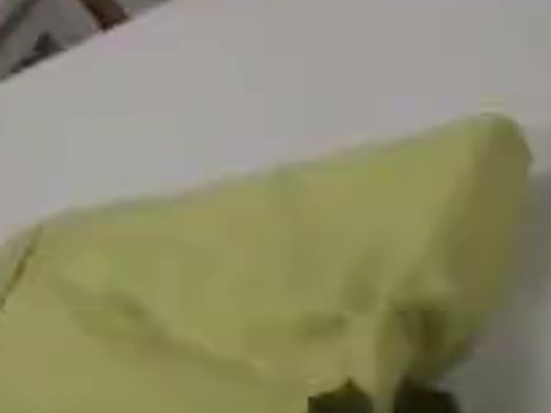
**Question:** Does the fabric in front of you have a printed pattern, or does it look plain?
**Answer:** Plain, with some creases

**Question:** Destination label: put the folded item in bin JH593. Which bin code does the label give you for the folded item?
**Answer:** JH593

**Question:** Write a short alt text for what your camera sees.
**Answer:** A blurry close-up of crumpled yellow-green fabric on a pale surface.

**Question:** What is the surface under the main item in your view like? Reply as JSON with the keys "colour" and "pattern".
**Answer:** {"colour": "pale grey or white", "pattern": "plain"}

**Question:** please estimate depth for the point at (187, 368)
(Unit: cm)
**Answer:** 29.5

